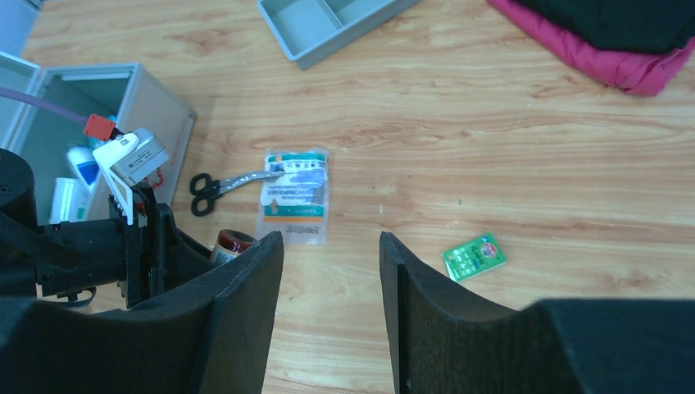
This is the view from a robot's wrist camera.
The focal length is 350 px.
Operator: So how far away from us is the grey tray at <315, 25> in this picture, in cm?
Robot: It's about 54.1 cm away.
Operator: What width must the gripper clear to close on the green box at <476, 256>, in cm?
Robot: Somewhere near 3.3 cm.
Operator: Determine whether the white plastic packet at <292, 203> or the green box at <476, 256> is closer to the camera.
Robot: The green box is closest.
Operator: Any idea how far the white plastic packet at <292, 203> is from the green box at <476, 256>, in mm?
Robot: Roughly 227 mm.
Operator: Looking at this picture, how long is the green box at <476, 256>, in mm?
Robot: Maybe 59 mm.
